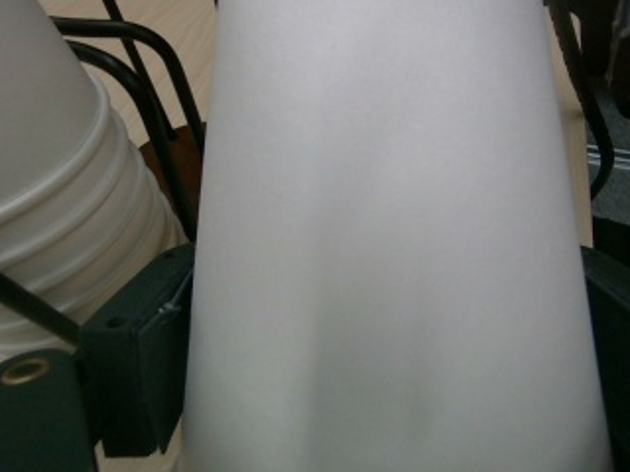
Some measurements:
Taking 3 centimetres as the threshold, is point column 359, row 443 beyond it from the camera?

Yes.

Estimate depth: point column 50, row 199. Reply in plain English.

Point column 50, row 199 has a depth from the camera of 12.1 centimetres.

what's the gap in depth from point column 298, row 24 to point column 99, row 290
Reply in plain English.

Subtracting the depth of point column 298, row 24 from that of point column 99, row 290 gives 8.1 centimetres.

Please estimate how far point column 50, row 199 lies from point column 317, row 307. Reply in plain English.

The 3D distance between point column 50, row 199 and point column 317, row 307 comes to 9.7 centimetres.

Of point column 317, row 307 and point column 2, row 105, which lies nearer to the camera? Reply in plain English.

Checking point column 317, row 307 against point column 2, row 105, the one with less depth is point column 317, row 307.

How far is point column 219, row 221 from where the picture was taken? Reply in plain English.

The depth of point column 219, row 221 is 7.1 centimetres.

